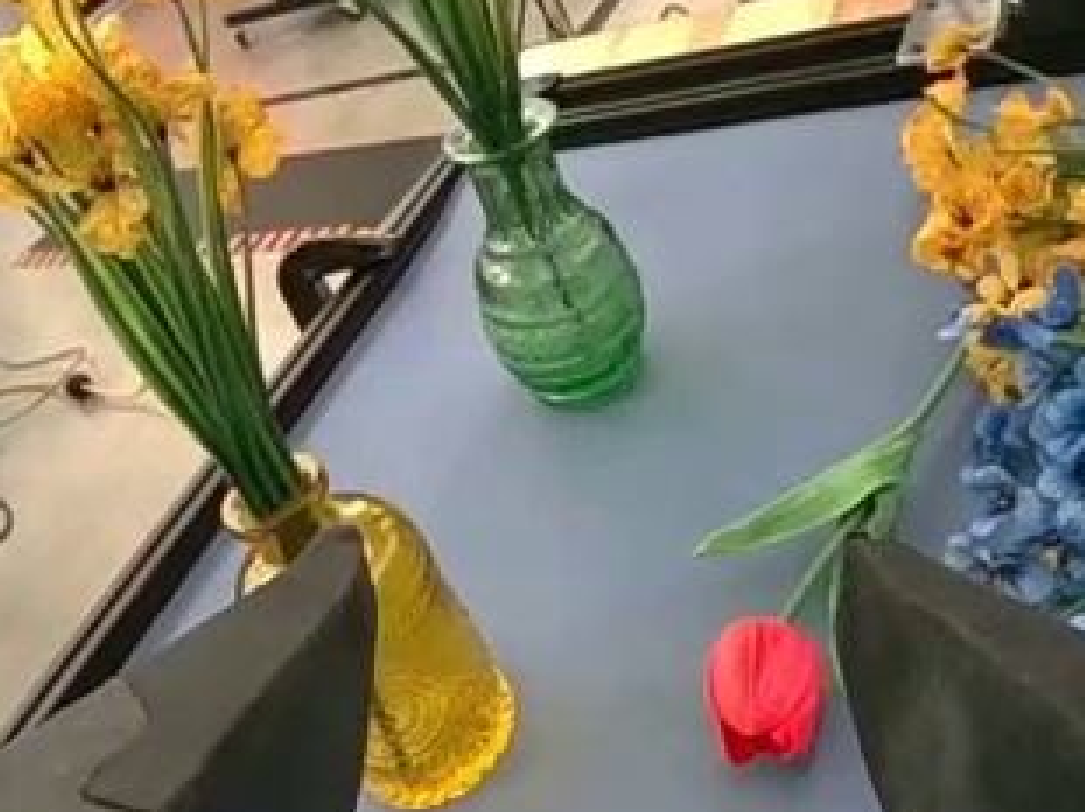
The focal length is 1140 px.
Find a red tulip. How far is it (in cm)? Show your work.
Position in the image: (764, 659)
Edges: (766, 617), (766, 754)
Apparent size = 754 - 617 = 137 px
Actual size ≈ 4.1 cm
Depth = focal length * actual size / apparent size = 1140 * 4.1 / 137 = 34.1 cm
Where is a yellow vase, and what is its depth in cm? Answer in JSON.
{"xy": [439, 740], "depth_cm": 37.2}
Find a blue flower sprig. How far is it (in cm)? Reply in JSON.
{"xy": [1076, 530], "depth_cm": 33.7}
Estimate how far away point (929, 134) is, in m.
0.443
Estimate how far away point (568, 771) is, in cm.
37.3
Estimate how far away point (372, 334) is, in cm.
64.2
